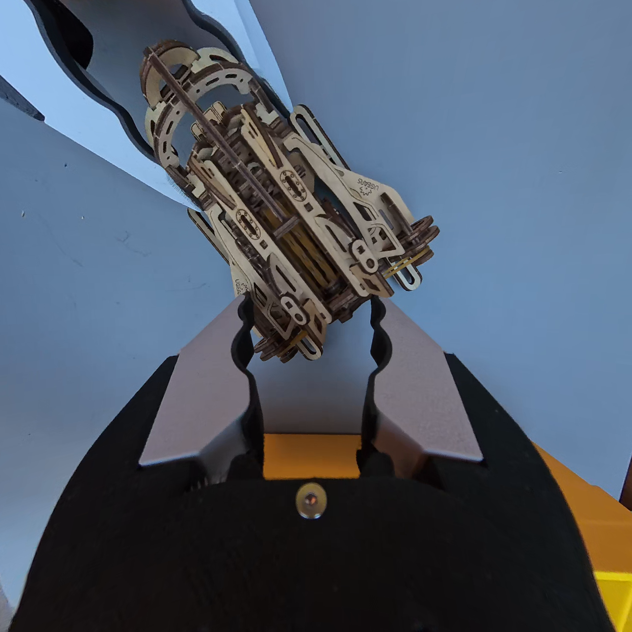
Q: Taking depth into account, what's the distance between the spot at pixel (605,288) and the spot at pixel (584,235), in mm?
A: 42
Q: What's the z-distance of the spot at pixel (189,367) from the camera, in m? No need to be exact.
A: 0.09
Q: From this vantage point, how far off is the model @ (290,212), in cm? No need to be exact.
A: 11
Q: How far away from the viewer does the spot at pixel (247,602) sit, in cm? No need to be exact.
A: 4
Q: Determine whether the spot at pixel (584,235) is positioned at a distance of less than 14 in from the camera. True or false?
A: True
